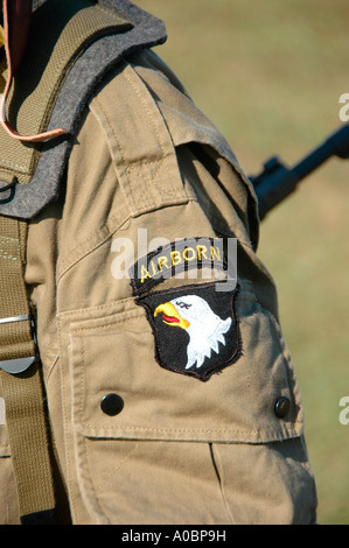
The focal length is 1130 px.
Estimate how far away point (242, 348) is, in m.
0.74
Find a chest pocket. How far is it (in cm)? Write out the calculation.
Position in the image: (169, 391)
Opposite edges: (69, 367), (298, 395)
Size in the image = sqrt((298 - 69)^2 + (395 - 367)^2) = 231 px
Physical size: about 15.1 cm
Distance = focal length * physical size / size in the image = 1130 * 15.1 / 231 = 73.9 cm
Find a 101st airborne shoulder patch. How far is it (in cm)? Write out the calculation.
Position in the image: (188, 317)
Opposite edges: (149, 254), (220, 370)
Size in the image = sqrt((220 - 149)^2 + (370 - 254)^2) = 136 px
Physical size: about 8.8 cm
Distance = focal length * physical size / size in the image = 1130 * 8.8 / 136 = 73.1 cm
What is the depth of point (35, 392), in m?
0.80
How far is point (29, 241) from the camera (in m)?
0.77
